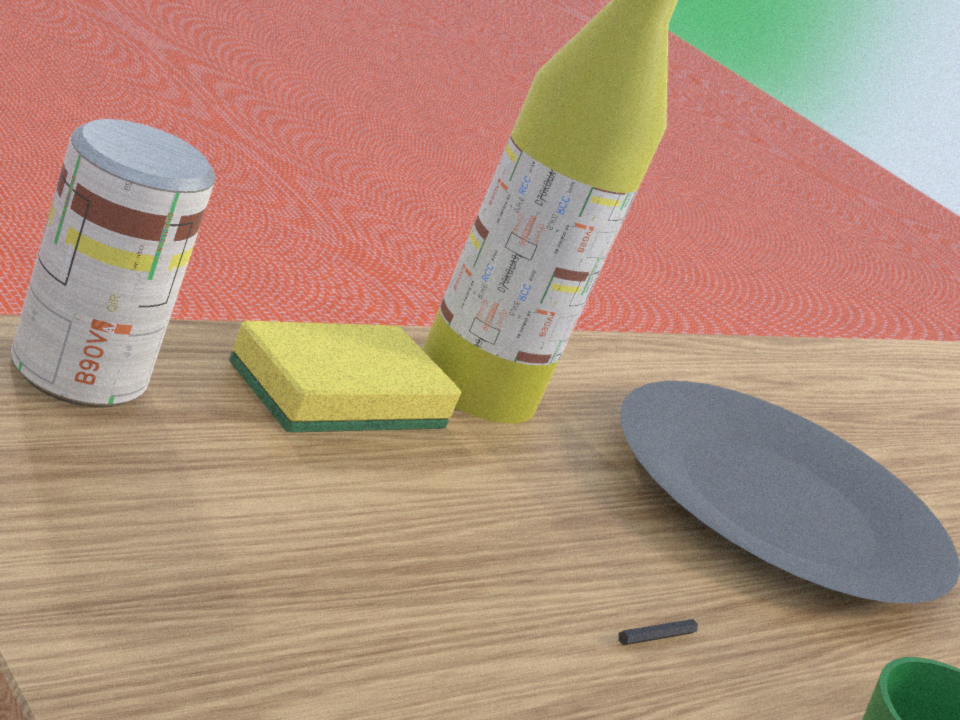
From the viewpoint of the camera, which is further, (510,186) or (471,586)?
(510,186)

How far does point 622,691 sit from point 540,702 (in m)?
0.048

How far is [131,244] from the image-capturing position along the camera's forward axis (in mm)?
649

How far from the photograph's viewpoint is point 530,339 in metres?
0.814

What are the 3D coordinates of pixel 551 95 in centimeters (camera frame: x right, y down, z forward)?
(3.7, -13.8, 76.7)

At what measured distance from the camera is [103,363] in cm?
67.6

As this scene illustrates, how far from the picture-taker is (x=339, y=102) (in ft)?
12.840

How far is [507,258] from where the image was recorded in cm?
79.6

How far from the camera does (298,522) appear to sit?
67.3cm

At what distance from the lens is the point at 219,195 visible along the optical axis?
3051 mm

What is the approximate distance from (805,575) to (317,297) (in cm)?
208.8

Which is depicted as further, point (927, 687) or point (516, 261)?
point (516, 261)

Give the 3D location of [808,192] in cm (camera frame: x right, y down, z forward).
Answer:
(112.5, -57.3, 502.9)

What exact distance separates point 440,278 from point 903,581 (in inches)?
91.61

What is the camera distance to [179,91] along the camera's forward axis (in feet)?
11.525

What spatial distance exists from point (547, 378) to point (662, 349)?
21.0 centimetres

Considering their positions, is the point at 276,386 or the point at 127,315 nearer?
the point at 127,315

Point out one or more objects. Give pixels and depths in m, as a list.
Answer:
- plate (790, 491): 0.897 m
- can (111, 262): 0.652 m
